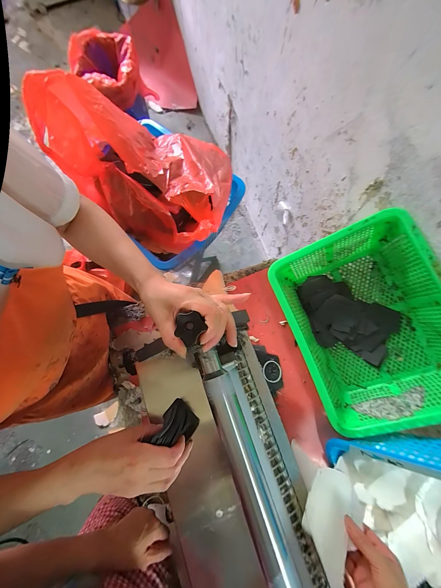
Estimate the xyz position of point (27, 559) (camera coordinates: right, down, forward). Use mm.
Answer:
(-272, 374, 322)

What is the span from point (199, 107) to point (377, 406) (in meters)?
1.597

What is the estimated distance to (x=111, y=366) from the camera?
1.828 feet

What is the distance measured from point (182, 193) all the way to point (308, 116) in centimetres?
38.8

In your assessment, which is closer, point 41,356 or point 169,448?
point 41,356

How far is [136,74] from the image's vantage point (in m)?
1.018

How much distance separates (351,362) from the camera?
0.565 metres

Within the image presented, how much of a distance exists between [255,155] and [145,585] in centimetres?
125.7

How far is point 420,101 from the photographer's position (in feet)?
1.166

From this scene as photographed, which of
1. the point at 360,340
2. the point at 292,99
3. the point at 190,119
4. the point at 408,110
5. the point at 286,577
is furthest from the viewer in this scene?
the point at 190,119

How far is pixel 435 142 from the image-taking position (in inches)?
14.06

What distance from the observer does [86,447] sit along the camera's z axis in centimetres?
28.8

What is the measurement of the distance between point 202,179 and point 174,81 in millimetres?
1134

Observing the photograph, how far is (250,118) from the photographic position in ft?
2.904

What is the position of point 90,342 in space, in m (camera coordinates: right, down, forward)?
(-0.242, 0.090, 0.424)

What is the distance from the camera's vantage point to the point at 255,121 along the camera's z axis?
0.862 metres

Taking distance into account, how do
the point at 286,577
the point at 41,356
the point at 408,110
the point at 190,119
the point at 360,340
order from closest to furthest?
1. the point at 41,356
2. the point at 286,577
3. the point at 408,110
4. the point at 360,340
5. the point at 190,119

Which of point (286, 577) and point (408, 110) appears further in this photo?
point (408, 110)

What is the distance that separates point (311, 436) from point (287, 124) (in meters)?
0.840

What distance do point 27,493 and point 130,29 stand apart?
186.2 centimetres

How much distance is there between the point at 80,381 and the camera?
43.0 centimetres

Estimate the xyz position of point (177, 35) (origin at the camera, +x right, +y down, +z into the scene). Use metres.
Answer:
(-0.195, -1.180, 1.044)

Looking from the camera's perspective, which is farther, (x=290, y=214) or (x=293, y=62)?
(x=290, y=214)
